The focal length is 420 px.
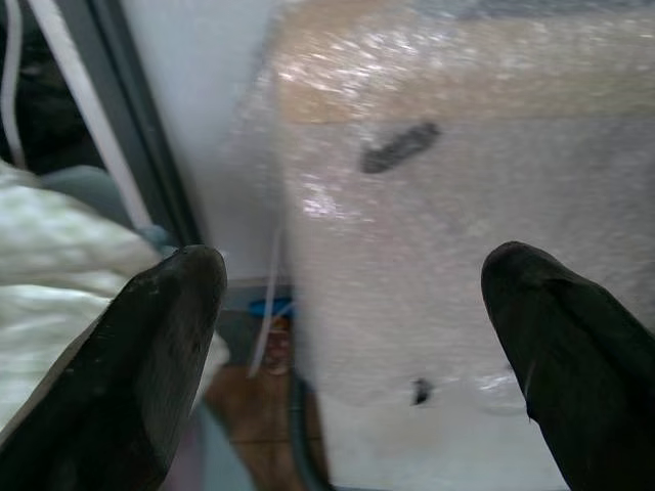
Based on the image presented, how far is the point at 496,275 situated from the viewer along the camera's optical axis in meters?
0.095

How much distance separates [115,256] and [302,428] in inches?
21.81

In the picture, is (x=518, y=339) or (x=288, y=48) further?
(x=288, y=48)

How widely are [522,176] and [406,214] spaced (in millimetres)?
77

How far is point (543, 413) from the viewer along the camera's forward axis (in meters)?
0.077

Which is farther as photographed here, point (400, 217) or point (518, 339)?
point (400, 217)

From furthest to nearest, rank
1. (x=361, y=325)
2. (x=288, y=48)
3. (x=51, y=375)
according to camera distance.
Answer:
(x=361, y=325), (x=288, y=48), (x=51, y=375)

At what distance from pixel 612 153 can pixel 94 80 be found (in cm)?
75.3

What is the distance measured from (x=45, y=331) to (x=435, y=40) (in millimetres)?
309

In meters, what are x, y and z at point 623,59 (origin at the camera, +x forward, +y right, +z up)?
(0.225, 0.157, 0.100)

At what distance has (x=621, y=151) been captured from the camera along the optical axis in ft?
0.829

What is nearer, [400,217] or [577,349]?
[577,349]

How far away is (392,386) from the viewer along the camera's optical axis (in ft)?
1.309

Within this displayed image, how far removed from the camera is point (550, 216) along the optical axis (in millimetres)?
281

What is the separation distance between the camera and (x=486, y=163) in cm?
26.3

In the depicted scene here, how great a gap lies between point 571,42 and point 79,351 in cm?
26.4

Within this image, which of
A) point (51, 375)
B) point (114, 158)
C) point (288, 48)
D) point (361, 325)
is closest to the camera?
point (51, 375)

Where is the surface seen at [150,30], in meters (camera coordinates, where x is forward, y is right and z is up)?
(0.693, -0.307, 0.361)

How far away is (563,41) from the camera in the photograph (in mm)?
224

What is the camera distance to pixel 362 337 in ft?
1.205

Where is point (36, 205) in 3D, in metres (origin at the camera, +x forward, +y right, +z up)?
(0.370, -0.267, 0.035)

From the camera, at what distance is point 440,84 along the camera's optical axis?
0.239 meters

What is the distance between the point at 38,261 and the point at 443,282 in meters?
0.332
